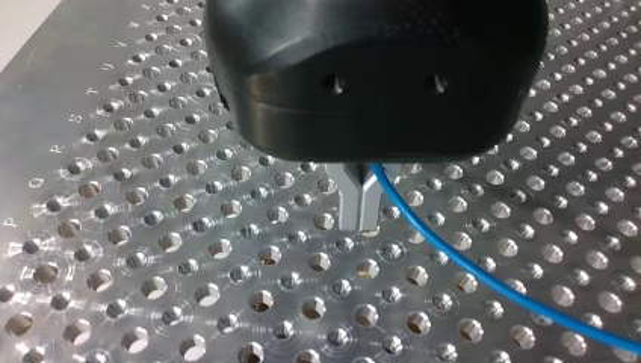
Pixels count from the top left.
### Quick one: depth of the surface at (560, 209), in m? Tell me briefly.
Roughly 0.217 m from the viewpoint.

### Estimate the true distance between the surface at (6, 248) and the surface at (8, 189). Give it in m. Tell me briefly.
About 0.030 m apart.

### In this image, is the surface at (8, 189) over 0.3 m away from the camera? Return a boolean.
false

